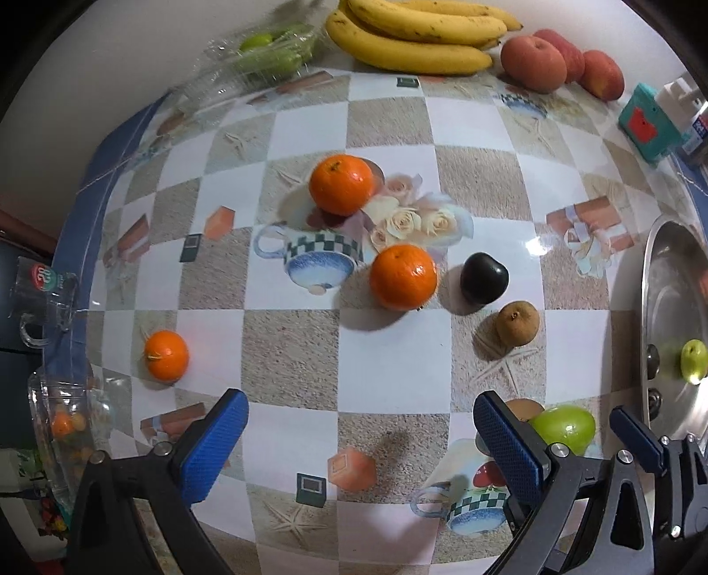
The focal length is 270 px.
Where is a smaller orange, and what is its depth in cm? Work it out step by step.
Location: (404, 276)
Endpoints: (369, 277), (436, 277)
Apparent size = 436 - 369 = 67 px
True size ≈ 3.5 cm
Depth = focal length × true size / apparent size = 270 × 3.5 / 67 = 14.1 cm
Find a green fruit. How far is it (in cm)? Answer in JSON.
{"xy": [564, 424], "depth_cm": 10.5}
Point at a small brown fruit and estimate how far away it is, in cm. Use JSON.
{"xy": [517, 322], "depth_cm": 12.7}
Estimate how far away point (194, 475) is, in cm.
5.9
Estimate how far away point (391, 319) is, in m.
0.158
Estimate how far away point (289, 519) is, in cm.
14.3
